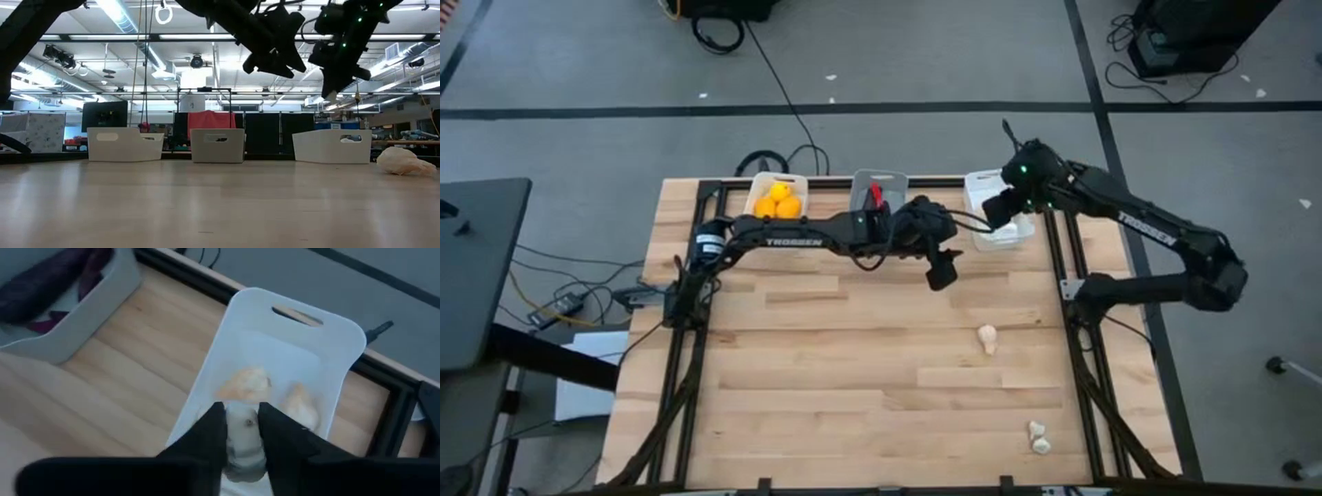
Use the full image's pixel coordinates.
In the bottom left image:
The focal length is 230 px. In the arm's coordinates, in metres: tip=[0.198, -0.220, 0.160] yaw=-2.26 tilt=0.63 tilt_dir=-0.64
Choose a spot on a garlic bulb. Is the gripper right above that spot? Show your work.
Garlic bulb: pixel (242, 448)
Going straight down, the gripper lands at: (243, 412)
Gap right in the picture ≈ -0.002 m
Gap up in the picture ≈ -0.016 m
Picture right, in the arm's axes = (cos(yaw), sin(yaw)) = (cos(-2.26), sin(-2.26)) = (-0.636, -0.772)
Picture up, in the arm's axes = (-sin(yaw), cos(yaw)) = (0.772, -0.636)
Move = gap right × picture right + gap up × picture up = -0.002 × (-0.636, -0.772) + (-0.016) × (0.772, -0.636) = (-0.011, 0.012) m
Target = tip + move = (0.198, -0.220) + (-0.011, 0.012) = (0.187, -0.208) m
Length of the move = √((-0.011)² + 0.012²) = 0.016 m
Lined up (within 0.02 m)? 0.016 < 0.02, so yes
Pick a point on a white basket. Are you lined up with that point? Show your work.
White basket: pixel (344, 338)
Going straight down, the gripper lands at: (243, 412)
Gap right in the picture ≈ 0.111 m
Gap up in the picture ≈ 0.086 m
Picture right, in the arm's axes = (cos(yaw), sin(yaw)) = (cos(-2.26), sin(-2.26)) = (-0.636, -0.772)
Picture up, in the arm's axes = (-sin(yaw), cos(yaw)) = (0.772, -0.636)
Move = gap right × picture right + gap up × picture up = 0.111 × (-0.636, -0.772) + 0.086 × (0.772, -0.636) = (-0.004, -0.140) m
Target = tip + move = (0.198, -0.220) + (-0.004, -0.140) = (0.194, -0.360) m
Length of the move = √((-0.004)² + (-0.140)²) = 0.140 m
Lined up (within 0.02 m)? 0.140 ≥ 0.02, so no
